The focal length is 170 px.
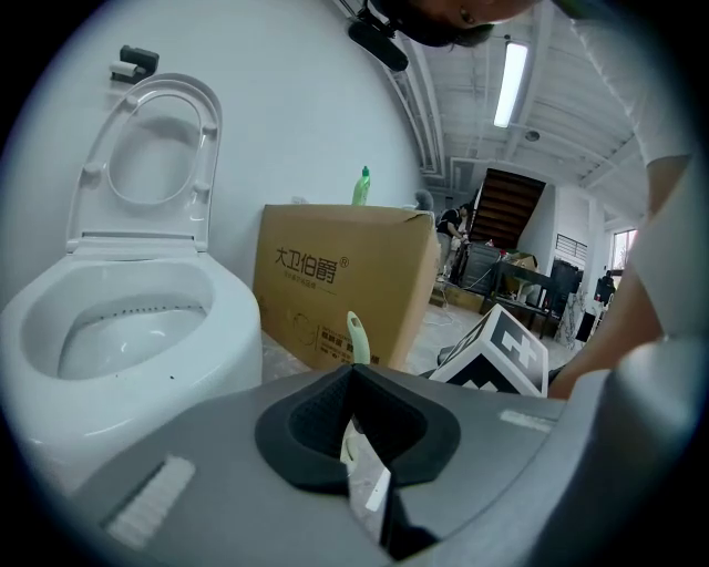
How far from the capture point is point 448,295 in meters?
2.71

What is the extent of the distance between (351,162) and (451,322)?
74.73 inches

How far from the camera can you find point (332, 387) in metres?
0.08

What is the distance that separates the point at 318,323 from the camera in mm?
601

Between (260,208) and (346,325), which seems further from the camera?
(260,208)

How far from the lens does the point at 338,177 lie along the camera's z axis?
1.15 metres

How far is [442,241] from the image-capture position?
3.04 metres

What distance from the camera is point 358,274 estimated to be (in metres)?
0.50

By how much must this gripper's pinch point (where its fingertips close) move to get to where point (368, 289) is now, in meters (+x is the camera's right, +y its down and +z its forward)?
(0.032, -0.036, 0.384)

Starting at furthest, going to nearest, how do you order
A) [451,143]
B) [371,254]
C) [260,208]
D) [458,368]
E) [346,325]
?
[451,143], [260,208], [346,325], [371,254], [458,368]

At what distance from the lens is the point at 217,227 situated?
0.60 metres

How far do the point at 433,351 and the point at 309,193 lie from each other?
1317 mm

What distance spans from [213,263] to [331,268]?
1.118 feet

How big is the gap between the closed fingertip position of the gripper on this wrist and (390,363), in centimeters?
44.4

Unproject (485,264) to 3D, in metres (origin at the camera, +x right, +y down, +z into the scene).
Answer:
(2.256, -0.338, 2.441)

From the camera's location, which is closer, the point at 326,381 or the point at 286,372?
the point at 326,381

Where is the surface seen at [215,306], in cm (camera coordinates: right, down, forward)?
(-14.3, 2.3, 14.2)

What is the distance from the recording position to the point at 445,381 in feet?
0.31

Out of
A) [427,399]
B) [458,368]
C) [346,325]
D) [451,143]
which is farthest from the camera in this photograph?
[451,143]

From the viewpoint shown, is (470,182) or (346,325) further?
(470,182)

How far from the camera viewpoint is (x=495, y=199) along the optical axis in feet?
9.36

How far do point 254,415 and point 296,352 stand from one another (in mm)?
719

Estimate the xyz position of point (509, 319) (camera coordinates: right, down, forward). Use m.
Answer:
(0.126, 0.029, 0.106)

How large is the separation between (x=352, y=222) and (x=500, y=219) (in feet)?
15.16

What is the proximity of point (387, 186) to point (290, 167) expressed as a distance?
1464 mm

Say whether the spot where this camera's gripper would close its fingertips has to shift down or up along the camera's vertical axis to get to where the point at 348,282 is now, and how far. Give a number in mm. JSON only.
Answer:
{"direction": "up", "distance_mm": 56}

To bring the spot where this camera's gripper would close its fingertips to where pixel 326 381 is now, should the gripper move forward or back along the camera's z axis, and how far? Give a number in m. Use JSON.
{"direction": "back", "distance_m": 0.027}
